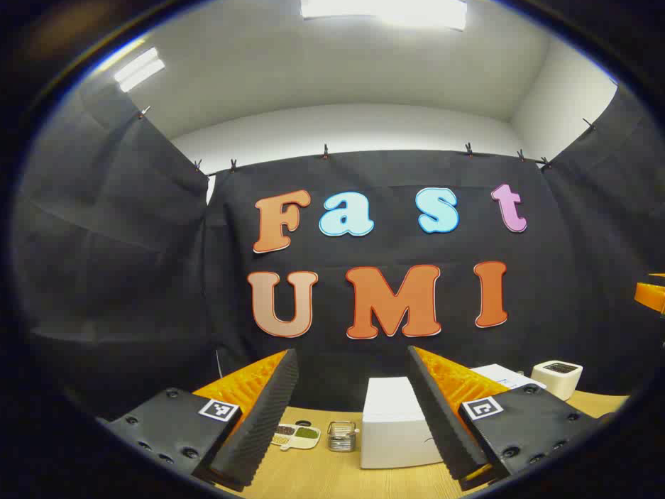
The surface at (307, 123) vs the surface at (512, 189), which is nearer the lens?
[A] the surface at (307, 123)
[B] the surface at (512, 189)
[B] the surface at (512, 189)
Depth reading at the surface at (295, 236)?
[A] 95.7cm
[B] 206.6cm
[A] 95.7cm
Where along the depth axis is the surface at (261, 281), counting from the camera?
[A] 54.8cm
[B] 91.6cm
[B] 91.6cm
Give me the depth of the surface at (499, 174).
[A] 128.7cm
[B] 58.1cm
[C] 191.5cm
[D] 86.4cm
[D] 86.4cm
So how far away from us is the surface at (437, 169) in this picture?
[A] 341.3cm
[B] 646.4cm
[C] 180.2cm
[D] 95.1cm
[D] 95.1cm
